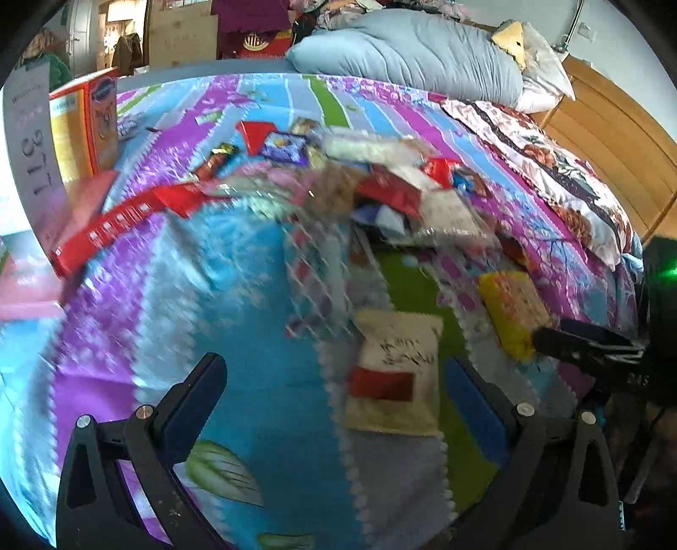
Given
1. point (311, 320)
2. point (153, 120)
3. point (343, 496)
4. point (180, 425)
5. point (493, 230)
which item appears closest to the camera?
point (180, 425)

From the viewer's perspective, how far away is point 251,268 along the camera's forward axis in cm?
17.5

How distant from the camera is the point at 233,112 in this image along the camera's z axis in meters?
0.333

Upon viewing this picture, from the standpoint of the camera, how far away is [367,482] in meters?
0.107

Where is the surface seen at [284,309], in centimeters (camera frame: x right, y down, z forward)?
(-3.4, 1.7, 16.1)

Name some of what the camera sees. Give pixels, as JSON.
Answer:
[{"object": "tall box", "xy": [31, 152]}]

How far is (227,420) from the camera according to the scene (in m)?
0.113

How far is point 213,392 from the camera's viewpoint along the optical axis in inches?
3.45

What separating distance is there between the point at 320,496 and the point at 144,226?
227 millimetres

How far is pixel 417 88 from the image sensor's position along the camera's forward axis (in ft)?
2.121

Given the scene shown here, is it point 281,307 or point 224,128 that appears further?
point 224,128

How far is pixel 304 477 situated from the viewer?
10.4cm

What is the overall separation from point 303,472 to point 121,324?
13.9 centimetres

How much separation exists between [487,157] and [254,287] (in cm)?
56.5

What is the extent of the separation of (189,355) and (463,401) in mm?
141

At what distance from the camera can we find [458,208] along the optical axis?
22.8 centimetres

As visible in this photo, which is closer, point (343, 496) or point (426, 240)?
point (343, 496)

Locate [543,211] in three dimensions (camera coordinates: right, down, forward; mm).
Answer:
(399, -136, 373)
